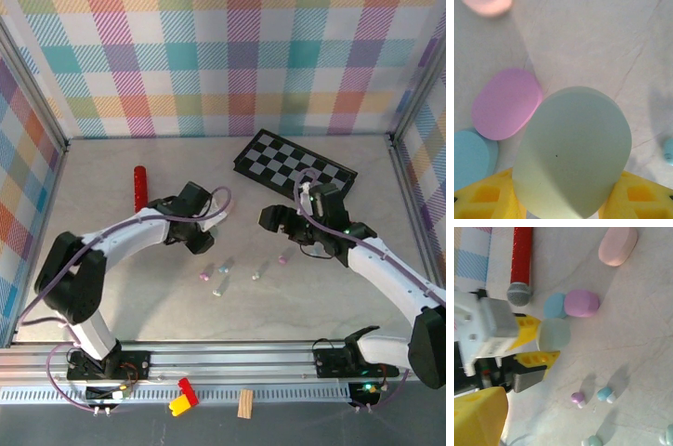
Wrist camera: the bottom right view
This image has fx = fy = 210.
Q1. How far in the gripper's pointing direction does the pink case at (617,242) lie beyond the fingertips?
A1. 0.217 meters

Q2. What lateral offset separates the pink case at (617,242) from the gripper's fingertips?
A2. 0.030 meters to the right

